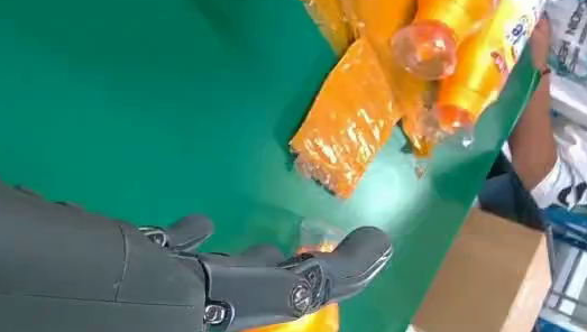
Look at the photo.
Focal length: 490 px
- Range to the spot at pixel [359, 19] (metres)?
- 0.424 m
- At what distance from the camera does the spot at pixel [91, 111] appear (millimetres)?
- 274 mm
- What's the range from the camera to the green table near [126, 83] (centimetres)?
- 28.5 cm
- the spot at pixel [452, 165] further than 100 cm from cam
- No
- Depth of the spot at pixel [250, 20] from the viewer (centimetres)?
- 34.4 cm
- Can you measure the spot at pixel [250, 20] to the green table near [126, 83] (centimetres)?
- 10.7 cm
